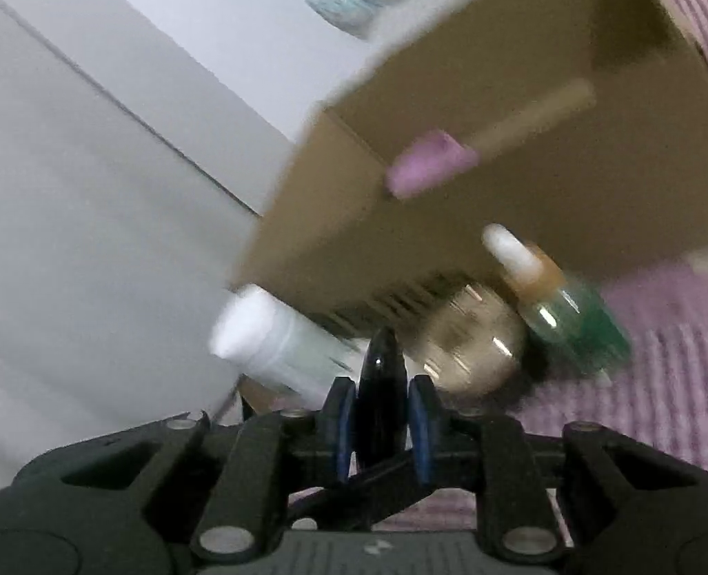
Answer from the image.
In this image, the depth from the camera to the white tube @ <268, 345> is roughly 11 inches.
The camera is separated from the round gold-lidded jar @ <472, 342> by 10 inches.
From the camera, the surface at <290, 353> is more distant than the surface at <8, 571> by 10 inches.
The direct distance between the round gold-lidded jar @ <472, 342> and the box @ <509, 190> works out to 3 inches.
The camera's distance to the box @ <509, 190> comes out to 8 inches.
